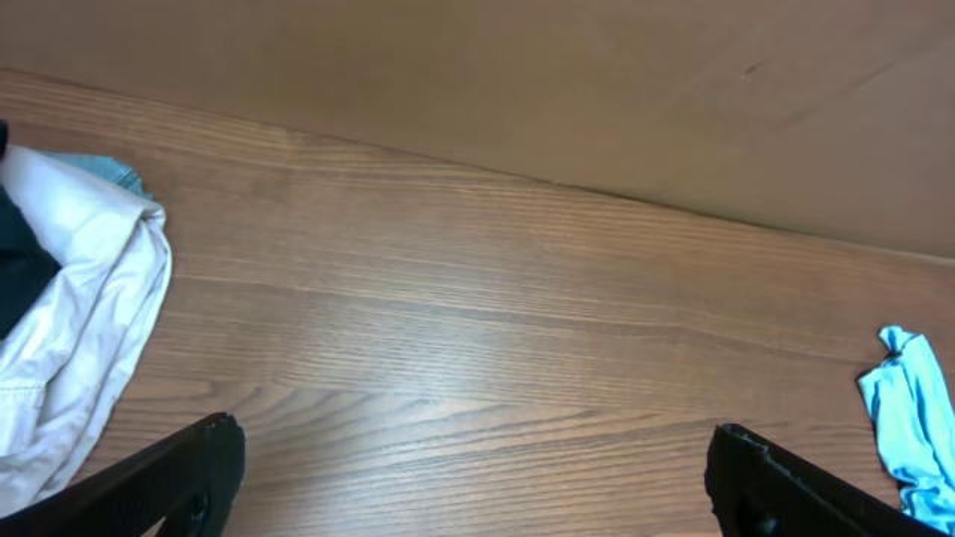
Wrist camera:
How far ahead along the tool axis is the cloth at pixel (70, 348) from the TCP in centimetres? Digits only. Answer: 20.7
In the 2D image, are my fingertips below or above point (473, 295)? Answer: below
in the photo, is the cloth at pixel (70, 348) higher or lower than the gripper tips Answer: higher
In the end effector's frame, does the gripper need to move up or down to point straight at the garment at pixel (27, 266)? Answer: down
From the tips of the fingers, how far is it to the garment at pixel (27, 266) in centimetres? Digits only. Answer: 36.2
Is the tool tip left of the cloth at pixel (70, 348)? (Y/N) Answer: N
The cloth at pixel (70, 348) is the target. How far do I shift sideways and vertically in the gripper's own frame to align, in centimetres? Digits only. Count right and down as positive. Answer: (-28.7, 12.6)
